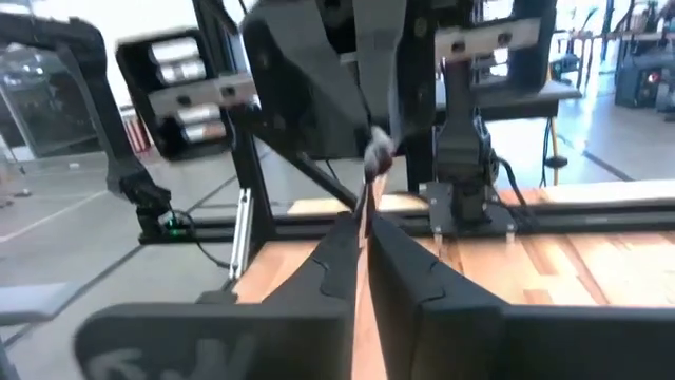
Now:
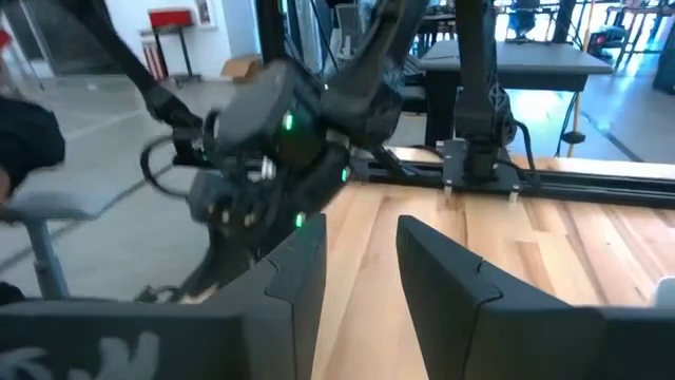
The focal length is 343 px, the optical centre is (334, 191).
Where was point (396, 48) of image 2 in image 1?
moved
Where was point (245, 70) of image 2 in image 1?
[223, 128]
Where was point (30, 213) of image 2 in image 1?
out of view
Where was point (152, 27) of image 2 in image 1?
[132, 101]
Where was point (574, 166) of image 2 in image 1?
[566, 195]
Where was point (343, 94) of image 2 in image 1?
moved
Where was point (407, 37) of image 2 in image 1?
moved
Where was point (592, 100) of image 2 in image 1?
[563, 122]
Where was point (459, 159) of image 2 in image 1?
[445, 203]
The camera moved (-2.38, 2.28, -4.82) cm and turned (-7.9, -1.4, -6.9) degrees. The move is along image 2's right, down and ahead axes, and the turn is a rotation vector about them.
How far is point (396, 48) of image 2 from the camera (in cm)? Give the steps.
In image 1: it moved, so can't triangulate
Depth ≈ 31.9 cm
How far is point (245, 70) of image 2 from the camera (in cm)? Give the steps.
In image 1: (223, 128)
Lens distortion: small
Without the rotation = (223, 128) rotated by (7.9, 1.4, 6.9) degrees = (240, 65)
Parallax in x = 240 - 245 = -5 px, too small to triangulate
Depth ≈ 487.2 cm
